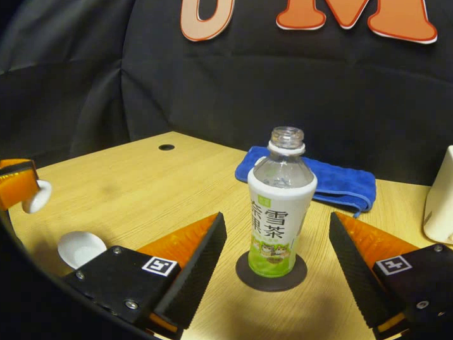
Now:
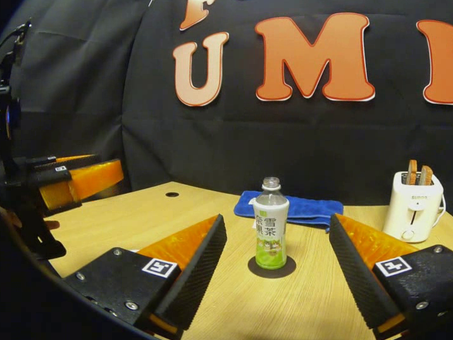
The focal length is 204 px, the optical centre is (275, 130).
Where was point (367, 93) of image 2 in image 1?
[427, 34]
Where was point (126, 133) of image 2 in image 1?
[126, 77]
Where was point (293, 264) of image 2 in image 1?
[304, 269]
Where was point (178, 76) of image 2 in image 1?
[184, 11]
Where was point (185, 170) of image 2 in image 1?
[185, 118]
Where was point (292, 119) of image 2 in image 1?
[323, 55]
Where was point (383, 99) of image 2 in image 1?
[444, 47]
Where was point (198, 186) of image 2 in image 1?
[200, 137]
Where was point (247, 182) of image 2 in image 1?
[259, 135]
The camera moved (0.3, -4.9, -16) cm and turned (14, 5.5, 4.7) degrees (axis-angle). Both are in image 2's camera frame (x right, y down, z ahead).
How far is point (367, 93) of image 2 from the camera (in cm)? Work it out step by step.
In image 1: (427, 34)
Lens distortion: too large to triangulate
Depth by eye: about 51.8 cm
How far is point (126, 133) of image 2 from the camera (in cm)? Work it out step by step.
In image 1: (126, 77)
Lens distortion: too large to triangulate
Depth by eye: about 91.4 cm
